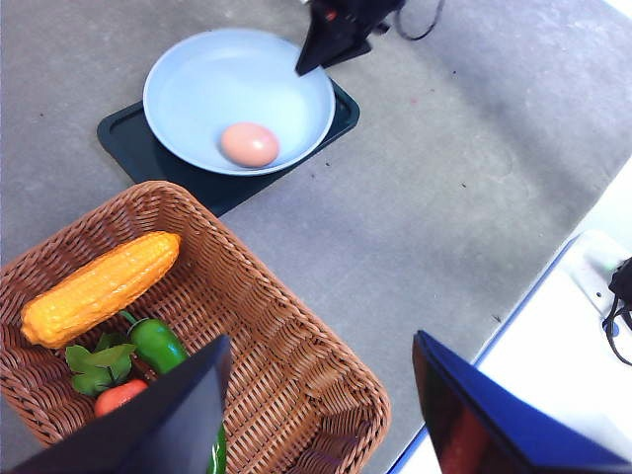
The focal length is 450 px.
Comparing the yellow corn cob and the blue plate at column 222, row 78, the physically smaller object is the yellow corn cob.
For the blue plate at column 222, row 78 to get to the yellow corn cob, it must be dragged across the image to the left.
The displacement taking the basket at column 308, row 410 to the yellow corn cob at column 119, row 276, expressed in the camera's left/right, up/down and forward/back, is 15 cm left, 12 cm up and 2 cm back.
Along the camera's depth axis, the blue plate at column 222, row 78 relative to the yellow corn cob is farther.
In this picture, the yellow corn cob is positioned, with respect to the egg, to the left.
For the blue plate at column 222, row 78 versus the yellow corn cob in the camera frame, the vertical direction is up.
